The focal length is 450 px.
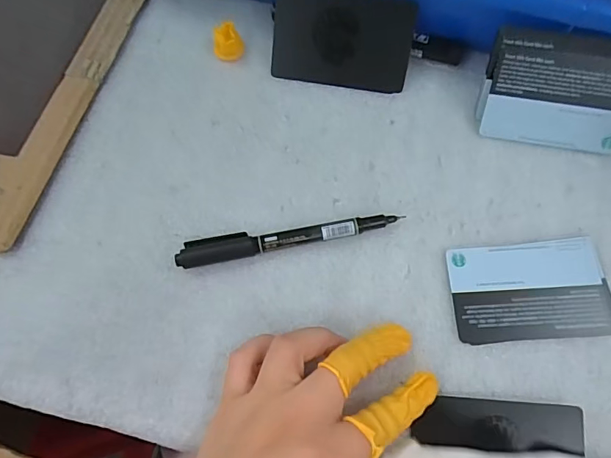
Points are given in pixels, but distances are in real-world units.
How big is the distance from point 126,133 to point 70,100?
1.78 inches

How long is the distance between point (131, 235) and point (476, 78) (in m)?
0.245

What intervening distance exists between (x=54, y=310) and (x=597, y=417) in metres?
0.298

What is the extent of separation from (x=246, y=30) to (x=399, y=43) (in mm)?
109

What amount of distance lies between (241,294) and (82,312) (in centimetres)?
8.9

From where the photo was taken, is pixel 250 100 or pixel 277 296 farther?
pixel 250 100

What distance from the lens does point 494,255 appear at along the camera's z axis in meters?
0.262

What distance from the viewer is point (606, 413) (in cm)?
23.4

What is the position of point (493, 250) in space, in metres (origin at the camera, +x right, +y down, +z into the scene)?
(0.110, 0.013, 0.263)

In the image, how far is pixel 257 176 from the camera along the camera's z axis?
0.920ft

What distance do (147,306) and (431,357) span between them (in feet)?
0.529

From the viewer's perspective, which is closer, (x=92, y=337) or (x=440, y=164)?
(x=92, y=337)

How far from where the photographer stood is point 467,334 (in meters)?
0.248

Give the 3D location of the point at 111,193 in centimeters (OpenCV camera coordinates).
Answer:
(-12.1, -2.2, 27.9)

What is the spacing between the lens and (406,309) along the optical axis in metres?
0.256

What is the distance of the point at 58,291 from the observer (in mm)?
255

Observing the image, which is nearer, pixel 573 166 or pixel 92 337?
pixel 92 337

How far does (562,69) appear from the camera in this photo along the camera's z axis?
0.878ft

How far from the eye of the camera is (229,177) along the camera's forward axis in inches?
11.04

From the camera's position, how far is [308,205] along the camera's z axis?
0.276m

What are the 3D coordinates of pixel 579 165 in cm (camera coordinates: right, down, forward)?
(17.1, -4.0, 28.1)
